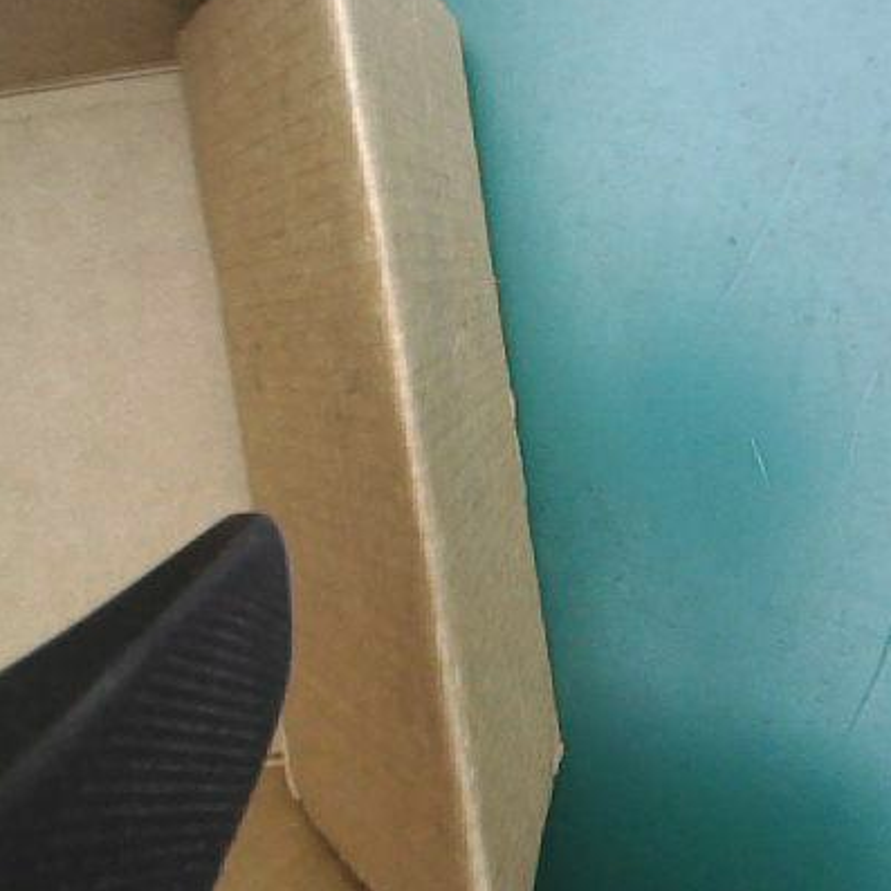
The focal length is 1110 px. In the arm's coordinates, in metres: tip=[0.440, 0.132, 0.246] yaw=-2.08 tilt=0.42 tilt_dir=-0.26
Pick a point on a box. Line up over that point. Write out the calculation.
Box: pixel (196, 292)
Spot straight below the gripper: (676, 465)
Gap right in the image ≈ -0.125 m
Gap up in the image ≈ 0.041 m
Image right, in the arm's axes = (cos(yaw), sin(yaw)) = (cos(-2.08), sin(-2.08)) = (-0.487, -0.873)
Image up, in the arm's axes = (-sin(yaw), cos(yaw)) = (0.873, -0.487)
Move = gap right × image right + gap up × image up = -0.125 × (-0.487, -0.873) + 0.041 × (0.873, -0.487) = (0.097, 0.089) m
Target = tip + move = (0.440, 0.132) + (0.097, 0.089) = (0.537, 0.221) m
Length of the move = √(0.097² + 0.089²) = 0.132 m
Lined up already (within 0.02 m)? 0.132 ≥ 0.02, so no
